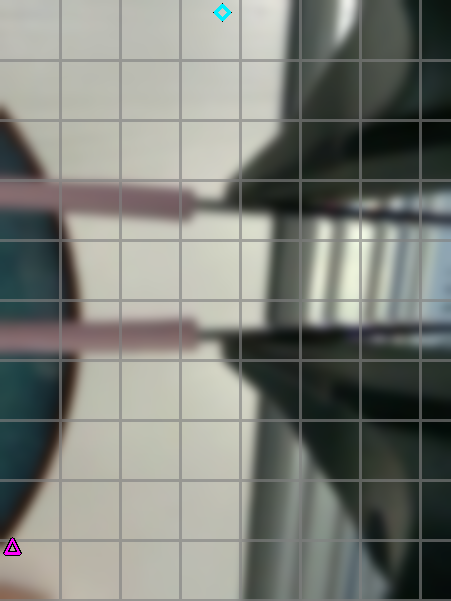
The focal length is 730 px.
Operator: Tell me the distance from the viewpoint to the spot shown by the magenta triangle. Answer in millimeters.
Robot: 273 mm
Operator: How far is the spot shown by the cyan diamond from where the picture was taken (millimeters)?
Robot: 255 mm
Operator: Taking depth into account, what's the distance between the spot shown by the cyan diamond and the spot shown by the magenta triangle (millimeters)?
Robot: 213 mm
